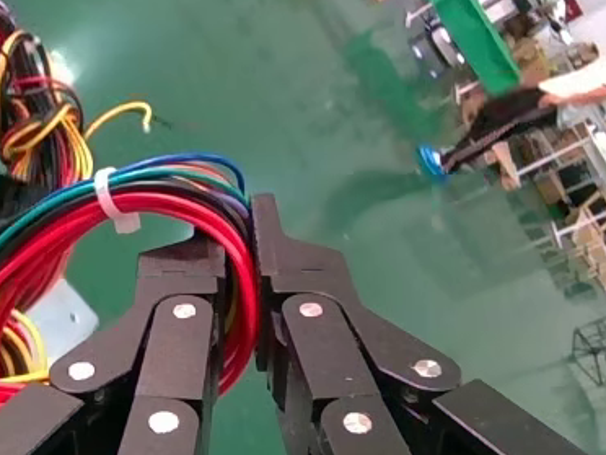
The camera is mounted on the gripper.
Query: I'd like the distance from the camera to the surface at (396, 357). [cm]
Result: I'd say 10.5cm.
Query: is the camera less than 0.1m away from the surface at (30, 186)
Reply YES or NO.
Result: NO.
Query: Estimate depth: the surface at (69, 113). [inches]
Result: It's 11.7in away.
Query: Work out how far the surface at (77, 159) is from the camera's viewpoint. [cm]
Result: The depth is 29.5cm.
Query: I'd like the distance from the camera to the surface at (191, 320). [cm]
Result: I'd say 11.1cm.
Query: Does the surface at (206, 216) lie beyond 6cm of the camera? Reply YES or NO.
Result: YES.
